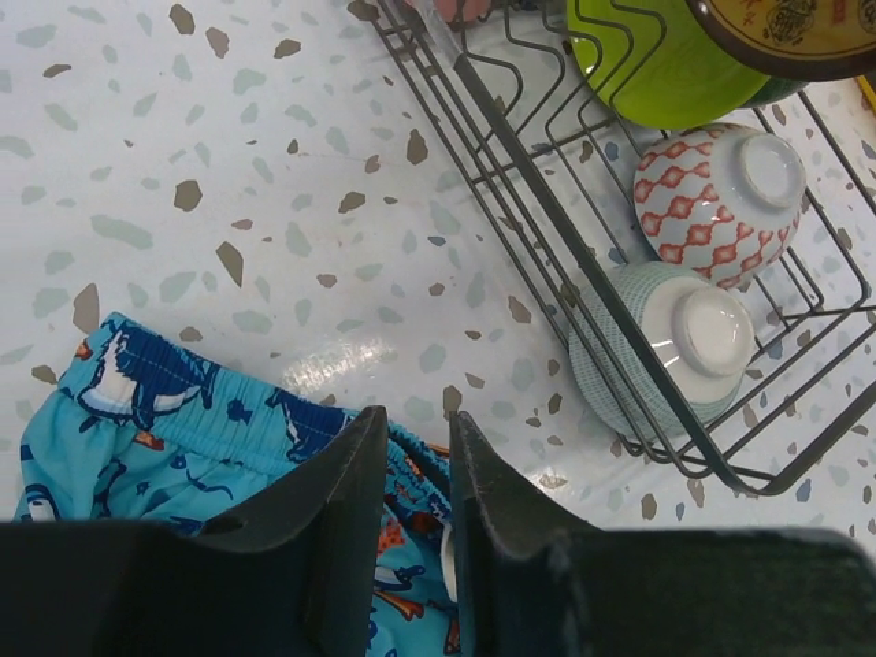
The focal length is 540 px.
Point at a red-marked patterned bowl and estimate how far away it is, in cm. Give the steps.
Pixel: (719, 188)
Edge pixels: (640, 161), (794, 232)
Size in the image = sqrt((794 - 640)^2 + (232 - 161)^2) = 170 px
Real size ≈ 10.6 cm
Depth = focal length * real size / size in the image = 540 * 10.6 / 170 = 33.7 cm
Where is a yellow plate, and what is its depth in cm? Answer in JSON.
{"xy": [689, 82], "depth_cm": 32.4}
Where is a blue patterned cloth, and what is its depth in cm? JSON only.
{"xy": [151, 431], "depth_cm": 23.1}
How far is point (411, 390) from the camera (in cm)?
31.1
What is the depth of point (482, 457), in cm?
10.5
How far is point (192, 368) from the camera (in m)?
0.231
